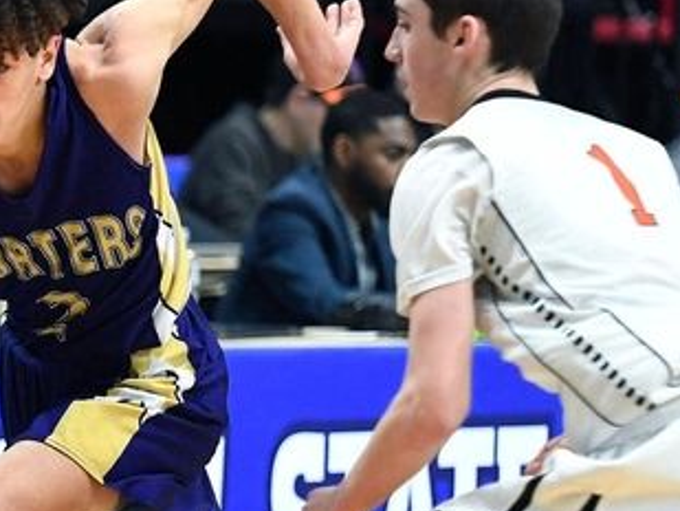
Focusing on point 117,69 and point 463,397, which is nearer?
point 463,397

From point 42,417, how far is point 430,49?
5.37 feet

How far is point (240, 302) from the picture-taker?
51.5ft

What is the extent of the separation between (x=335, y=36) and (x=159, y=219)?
0.58 m

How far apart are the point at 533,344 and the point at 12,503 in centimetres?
159

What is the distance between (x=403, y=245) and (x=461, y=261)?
152 mm

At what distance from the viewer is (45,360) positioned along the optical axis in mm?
9924

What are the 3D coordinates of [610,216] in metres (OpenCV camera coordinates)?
(0.45, -0.06, 8.18)

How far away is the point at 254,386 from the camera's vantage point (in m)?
13.2

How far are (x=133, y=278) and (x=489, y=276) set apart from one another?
5.32ft

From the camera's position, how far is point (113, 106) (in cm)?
950

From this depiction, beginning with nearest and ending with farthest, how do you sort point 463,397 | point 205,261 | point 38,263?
point 463,397
point 38,263
point 205,261

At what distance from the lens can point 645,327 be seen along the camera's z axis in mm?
8060

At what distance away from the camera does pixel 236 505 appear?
43.3 ft

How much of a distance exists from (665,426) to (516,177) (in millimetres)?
484

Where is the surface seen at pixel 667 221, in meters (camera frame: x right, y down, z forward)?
(0.56, -0.06, 8.31)

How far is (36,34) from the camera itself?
8945 mm

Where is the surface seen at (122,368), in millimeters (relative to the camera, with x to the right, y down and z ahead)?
(-441, 229, 9894)

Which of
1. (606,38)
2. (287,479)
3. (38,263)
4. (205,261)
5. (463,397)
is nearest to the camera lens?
(463,397)

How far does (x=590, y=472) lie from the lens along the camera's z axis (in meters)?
7.99

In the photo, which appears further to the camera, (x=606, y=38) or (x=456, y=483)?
(x=606, y=38)

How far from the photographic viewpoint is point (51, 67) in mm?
9227

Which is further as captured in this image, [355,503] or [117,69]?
[117,69]
